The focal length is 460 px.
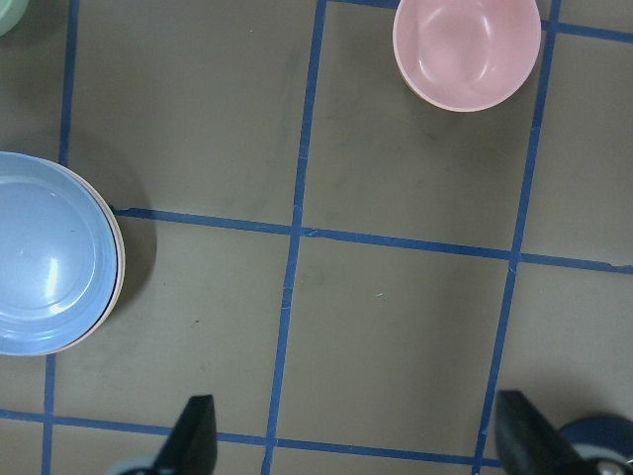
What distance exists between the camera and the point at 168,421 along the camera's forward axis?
0.507 m

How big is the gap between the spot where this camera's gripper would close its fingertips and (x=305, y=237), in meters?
0.334

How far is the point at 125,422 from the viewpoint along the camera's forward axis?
506 millimetres

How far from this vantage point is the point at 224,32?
0.462 m

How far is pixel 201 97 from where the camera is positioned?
46.9cm

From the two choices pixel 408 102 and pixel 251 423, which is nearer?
pixel 408 102

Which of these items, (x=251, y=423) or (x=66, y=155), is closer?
(x=66, y=155)

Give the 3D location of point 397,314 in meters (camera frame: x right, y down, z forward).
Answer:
(0.081, 0.087, 0.498)

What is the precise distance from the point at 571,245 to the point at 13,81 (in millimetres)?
610

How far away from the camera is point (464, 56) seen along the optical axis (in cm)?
46.4

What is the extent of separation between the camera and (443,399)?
1.677ft

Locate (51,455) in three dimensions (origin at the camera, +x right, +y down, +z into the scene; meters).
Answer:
(-0.303, 0.248, 0.508)

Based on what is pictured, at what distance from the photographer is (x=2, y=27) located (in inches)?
16.90

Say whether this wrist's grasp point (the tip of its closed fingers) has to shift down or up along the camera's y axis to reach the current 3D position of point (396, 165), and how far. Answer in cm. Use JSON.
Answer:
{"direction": "up", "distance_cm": 13.2}

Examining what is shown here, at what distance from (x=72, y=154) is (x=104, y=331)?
190 millimetres

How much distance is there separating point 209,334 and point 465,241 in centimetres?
29.5

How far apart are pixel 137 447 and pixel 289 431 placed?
170 mm

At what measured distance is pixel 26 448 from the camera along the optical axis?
506mm

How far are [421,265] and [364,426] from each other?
191 mm

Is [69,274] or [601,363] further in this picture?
[601,363]

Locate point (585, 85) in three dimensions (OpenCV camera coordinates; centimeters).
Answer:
(27.5, -15.6, 47.8)

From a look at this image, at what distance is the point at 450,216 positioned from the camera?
0.489 m

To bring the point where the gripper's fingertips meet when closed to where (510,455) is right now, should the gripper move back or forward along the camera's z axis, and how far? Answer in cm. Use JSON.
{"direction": "back", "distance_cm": 2.5}

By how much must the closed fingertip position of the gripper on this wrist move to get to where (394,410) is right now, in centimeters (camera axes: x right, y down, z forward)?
(6.9, 13.6, 35.1)

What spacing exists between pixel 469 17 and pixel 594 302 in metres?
0.335
